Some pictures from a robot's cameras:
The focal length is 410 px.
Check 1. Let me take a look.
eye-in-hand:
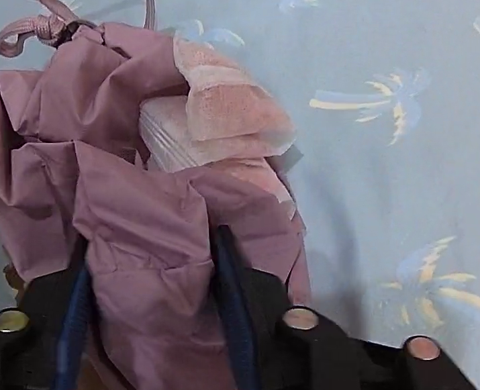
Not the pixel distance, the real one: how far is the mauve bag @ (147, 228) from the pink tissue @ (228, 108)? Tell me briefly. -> That's roughly 5.4 cm.
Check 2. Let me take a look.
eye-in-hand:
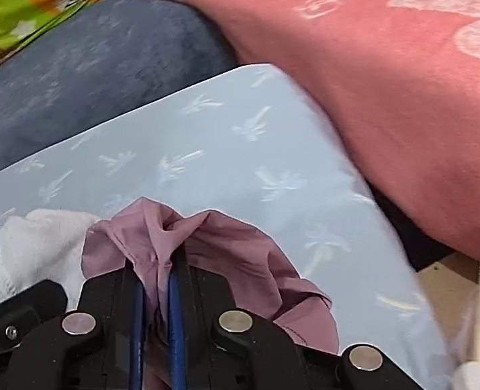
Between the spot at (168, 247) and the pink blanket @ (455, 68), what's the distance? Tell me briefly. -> I'd say 36.3 cm.
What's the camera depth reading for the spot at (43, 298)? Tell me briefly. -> 15.8 cm or so.
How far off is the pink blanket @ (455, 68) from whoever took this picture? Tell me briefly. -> About 35.6 cm.
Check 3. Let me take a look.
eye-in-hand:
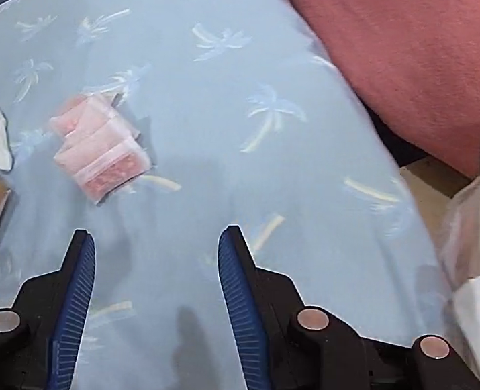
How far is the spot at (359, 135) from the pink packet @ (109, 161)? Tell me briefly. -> Somewhere around 15.1 cm.
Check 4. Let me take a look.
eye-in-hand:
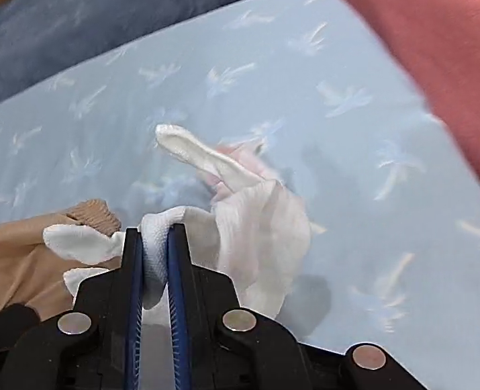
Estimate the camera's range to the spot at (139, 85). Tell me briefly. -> It's 43.2 cm away.
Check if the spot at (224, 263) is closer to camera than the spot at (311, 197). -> Yes
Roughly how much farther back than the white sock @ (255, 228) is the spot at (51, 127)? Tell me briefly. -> Close to 29.4 cm.
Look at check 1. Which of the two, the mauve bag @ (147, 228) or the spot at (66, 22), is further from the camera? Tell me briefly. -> My answer is the spot at (66, 22).
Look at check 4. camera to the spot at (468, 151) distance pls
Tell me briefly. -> That's 45.5 cm.
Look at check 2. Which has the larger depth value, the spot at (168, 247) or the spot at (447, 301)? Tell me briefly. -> The farther one is the spot at (447, 301).
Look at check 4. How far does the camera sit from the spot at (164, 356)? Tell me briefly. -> I'd say 26.0 cm.
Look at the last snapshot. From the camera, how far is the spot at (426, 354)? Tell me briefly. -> Maybe 21.9 cm.
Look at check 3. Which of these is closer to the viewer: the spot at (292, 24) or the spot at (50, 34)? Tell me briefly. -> That would be the spot at (292, 24).
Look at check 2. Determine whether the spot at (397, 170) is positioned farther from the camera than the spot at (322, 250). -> Yes
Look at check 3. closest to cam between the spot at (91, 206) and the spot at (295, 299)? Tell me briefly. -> The spot at (295, 299) is nearer the lens.
